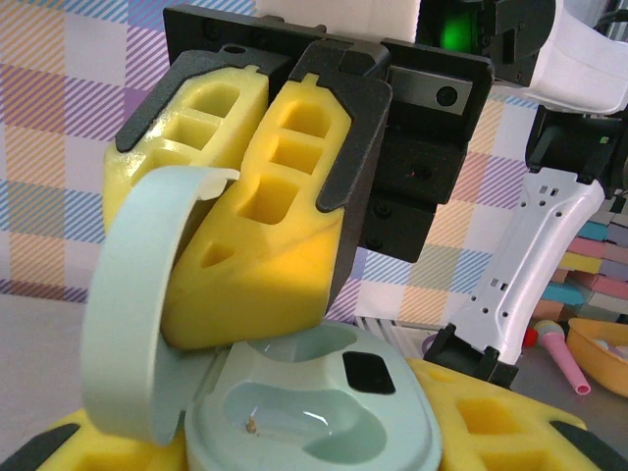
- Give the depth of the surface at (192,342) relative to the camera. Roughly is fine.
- Its depth is about 3 inches.
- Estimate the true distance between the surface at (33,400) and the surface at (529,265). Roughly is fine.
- Somewhere around 21 inches.
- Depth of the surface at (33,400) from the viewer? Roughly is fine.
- It's roughly 16 inches from the lens.
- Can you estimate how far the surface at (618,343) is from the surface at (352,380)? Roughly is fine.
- Best guess: 37 inches.
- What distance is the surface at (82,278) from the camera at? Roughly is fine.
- About 27 inches from the camera.
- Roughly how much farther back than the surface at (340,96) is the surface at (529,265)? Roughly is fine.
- 11 inches behind.
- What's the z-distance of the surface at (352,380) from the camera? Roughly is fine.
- The camera is 3 inches from the surface at (352,380).
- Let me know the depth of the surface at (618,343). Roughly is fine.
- Approximately 30 inches.
